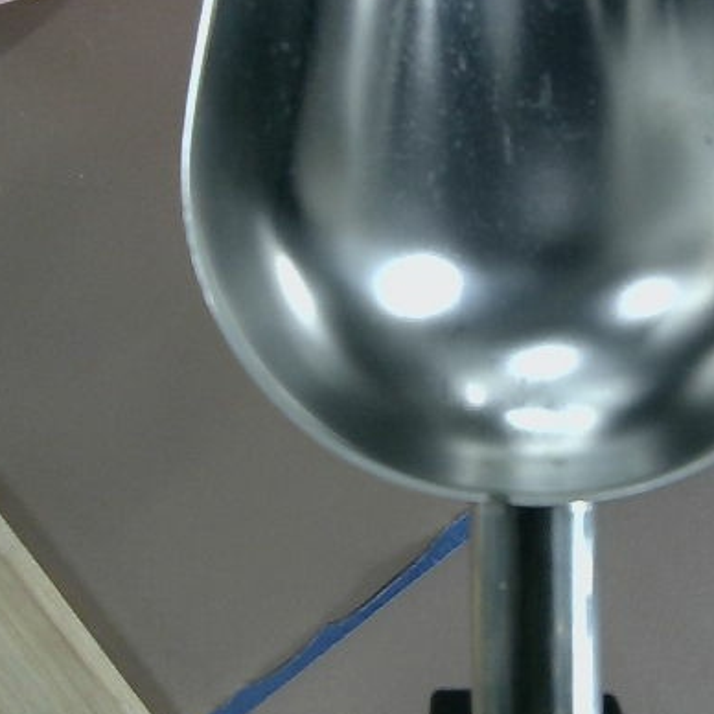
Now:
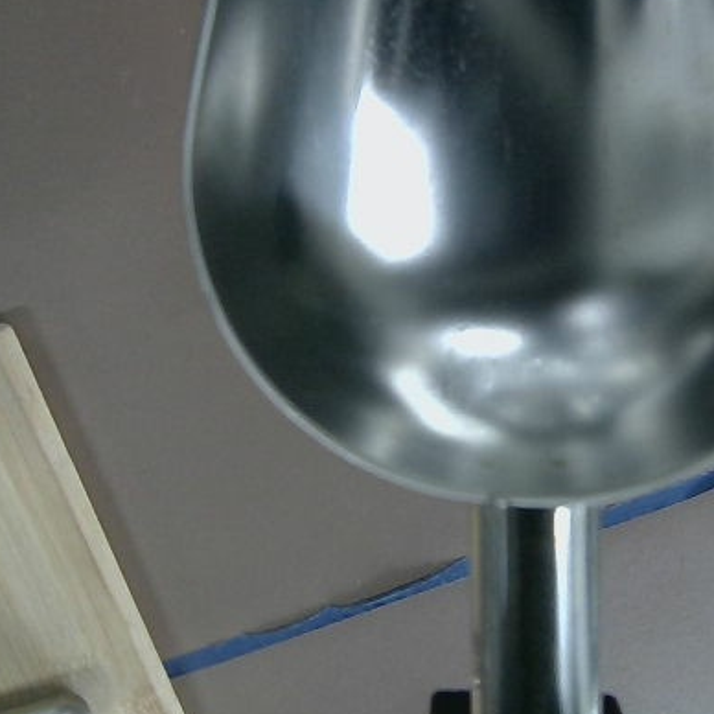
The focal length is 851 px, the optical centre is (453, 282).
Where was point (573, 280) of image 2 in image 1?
moved
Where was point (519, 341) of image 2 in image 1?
moved
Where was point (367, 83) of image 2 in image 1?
moved
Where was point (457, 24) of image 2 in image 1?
moved
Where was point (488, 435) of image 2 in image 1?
moved
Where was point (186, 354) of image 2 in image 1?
[105, 404]
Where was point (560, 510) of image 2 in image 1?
on the gripper
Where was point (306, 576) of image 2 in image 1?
[291, 599]
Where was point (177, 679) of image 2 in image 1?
out of view
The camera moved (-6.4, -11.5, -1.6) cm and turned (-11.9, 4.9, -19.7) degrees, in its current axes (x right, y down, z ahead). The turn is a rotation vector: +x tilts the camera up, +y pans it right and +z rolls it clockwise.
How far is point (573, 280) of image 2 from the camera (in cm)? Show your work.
In image 1: it moved, so can't triangulate
Depth by eye ≈ 9.7 cm
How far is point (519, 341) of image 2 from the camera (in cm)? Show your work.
In image 1: it moved, so can't triangulate
Depth by eye ≈ 9.6 cm
